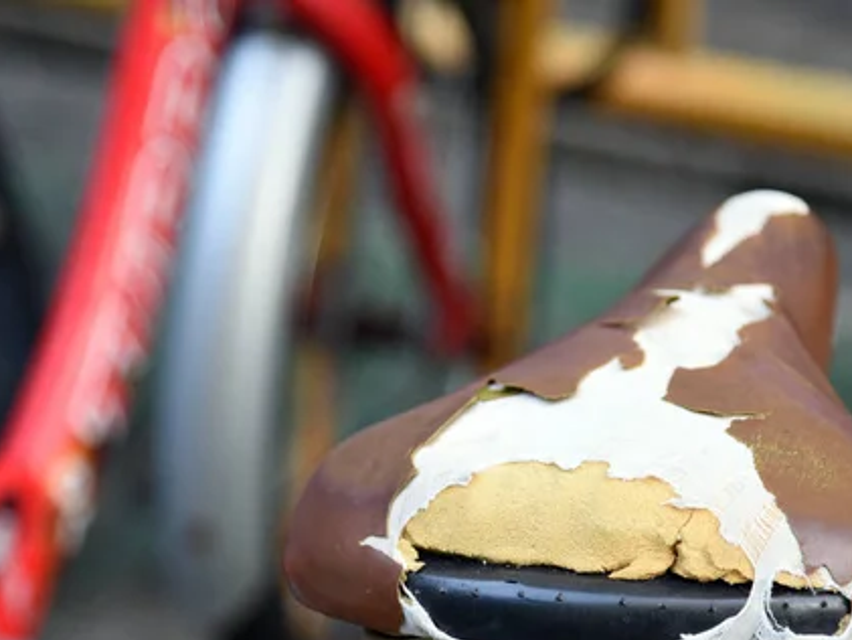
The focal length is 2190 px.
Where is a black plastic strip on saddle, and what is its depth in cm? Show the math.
Pixel: (593, 608)
Edge pixels: (411, 592), (848, 612)
Size in pixels = sqrt((848 - 411)^2 + (612 - 592)^2) = 437 px
Physical size ≈ 13.0 cm
Depth = focal length * physical size / size in pixels = 2190 * 13.0 / 437 = 65.1 cm
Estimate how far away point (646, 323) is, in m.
0.762
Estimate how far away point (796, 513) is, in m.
0.673
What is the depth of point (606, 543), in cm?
66.1
